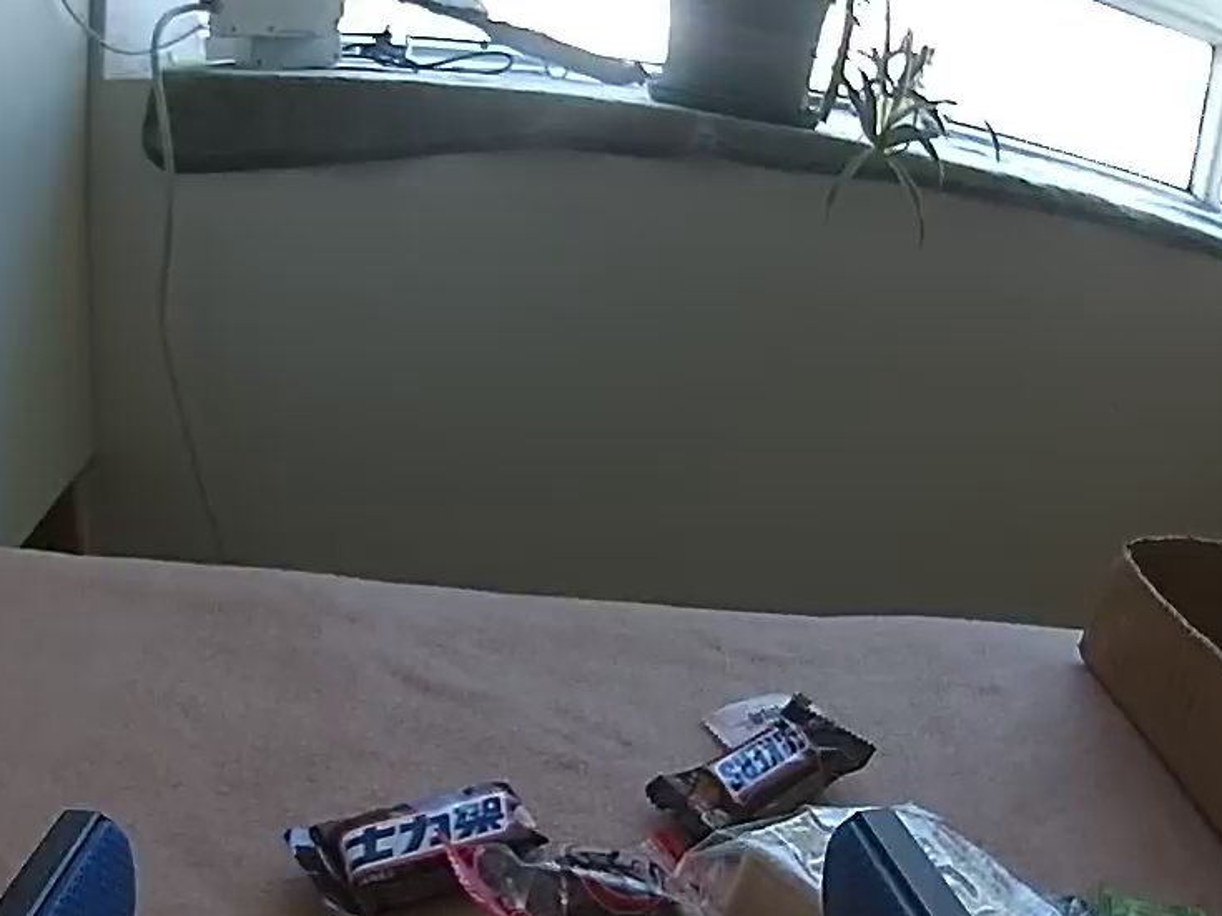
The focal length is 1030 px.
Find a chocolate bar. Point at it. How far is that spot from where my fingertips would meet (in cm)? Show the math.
Where the fingertips would meet: pixel (477, 814), depth ≈ 13.1 cm
Chocolate bar: pixel (383, 855), depth ≈ 28.3 cm
Forward = object depth - fingertip depth = 28.3 - 13.1 = 15.2 cm
Right of the fingertips ≈ -2.7 cm
Down from the fingertips ≈ 5.3 cm
Total distance = √(forward² + right² + down²) = √(15.2² + (-2.7)² + 5.3²) = 16.3 cm
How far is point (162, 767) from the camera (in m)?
0.331
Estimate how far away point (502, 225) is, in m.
0.745
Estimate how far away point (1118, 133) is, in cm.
138.8
